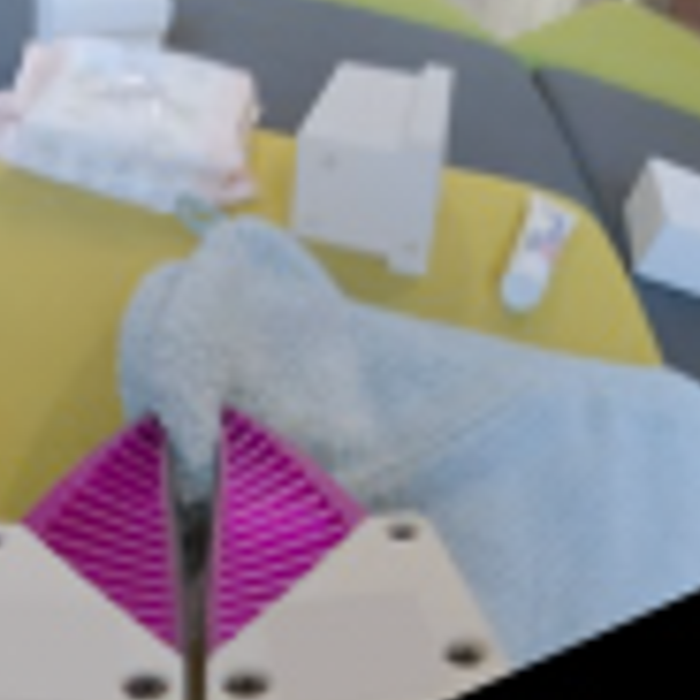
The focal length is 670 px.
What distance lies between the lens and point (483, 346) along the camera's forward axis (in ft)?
0.968

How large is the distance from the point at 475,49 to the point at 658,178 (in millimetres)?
402

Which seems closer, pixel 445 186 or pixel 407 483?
pixel 407 483

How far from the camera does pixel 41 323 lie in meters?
0.274

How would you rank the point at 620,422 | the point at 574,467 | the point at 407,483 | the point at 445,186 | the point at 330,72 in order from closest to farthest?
the point at 407,483, the point at 574,467, the point at 620,422, the point at 445,186, the point at 330,72

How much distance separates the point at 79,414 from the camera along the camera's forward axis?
251 millimetres

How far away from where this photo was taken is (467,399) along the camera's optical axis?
0.268m

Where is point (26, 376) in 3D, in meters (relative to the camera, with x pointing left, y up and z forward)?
(0.131, -0.016, 0.254)

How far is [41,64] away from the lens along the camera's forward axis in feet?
1.108

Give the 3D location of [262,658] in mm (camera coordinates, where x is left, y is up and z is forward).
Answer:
(9, -44, 85)

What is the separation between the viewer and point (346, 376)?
0.254 metres

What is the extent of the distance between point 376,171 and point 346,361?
4.45 inches

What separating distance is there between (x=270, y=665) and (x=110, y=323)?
0.756 feet

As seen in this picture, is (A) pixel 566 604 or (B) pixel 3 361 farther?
(B) pixel 3 361

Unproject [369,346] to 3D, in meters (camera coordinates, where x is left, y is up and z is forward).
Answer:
(-0.008, 0.001, 0.271)

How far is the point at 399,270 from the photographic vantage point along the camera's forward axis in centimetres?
36.0

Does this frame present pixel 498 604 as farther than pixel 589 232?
No

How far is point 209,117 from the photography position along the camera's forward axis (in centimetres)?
34.9

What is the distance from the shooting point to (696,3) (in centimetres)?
384.9

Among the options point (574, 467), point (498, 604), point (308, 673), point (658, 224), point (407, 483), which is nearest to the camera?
point (308, 673)

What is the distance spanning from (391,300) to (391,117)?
0.094 meters

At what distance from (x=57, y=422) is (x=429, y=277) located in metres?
0.208

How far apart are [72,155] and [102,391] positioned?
0.139m
